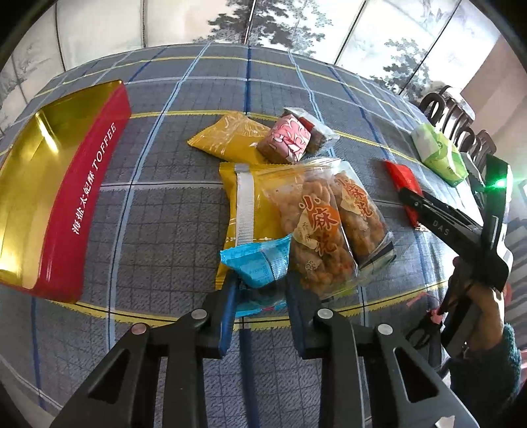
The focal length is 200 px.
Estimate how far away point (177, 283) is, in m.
0.127
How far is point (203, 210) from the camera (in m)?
0.154
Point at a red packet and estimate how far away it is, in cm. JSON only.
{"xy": [401, 174], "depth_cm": 21.8}
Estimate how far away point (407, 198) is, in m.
0.200
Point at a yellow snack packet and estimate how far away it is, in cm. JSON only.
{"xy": [231, 140], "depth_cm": 17.2}
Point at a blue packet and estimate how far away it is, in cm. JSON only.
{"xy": [260, 263], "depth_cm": 10.5}
